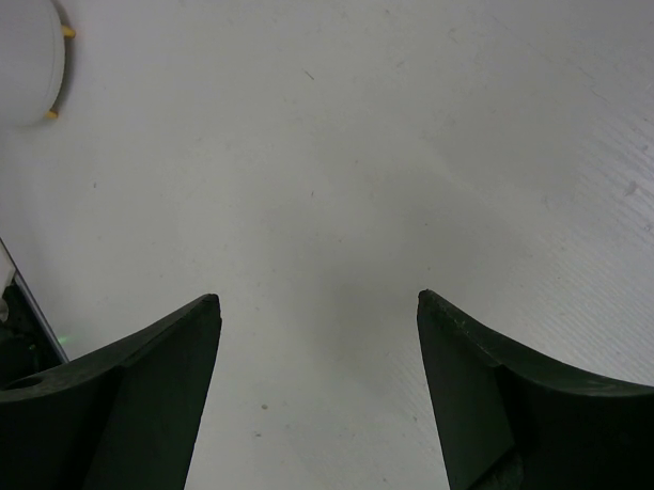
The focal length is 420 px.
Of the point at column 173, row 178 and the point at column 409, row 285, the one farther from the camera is the point at column 173, row 178.
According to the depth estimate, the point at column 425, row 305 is 136 millimetres from the camera.
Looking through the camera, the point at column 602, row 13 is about 200 millimetres away.
